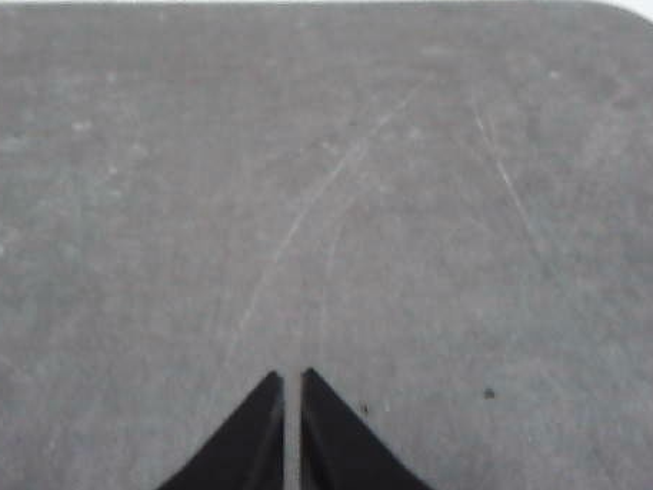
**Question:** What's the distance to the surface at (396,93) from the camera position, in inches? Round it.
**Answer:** 20in

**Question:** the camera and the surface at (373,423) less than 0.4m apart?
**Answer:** yes

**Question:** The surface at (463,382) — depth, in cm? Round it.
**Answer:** 27cm

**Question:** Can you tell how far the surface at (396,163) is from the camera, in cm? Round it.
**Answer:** 42cm

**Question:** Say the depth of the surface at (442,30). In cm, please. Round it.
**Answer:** 63cm

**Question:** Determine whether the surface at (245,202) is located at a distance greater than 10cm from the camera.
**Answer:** yes

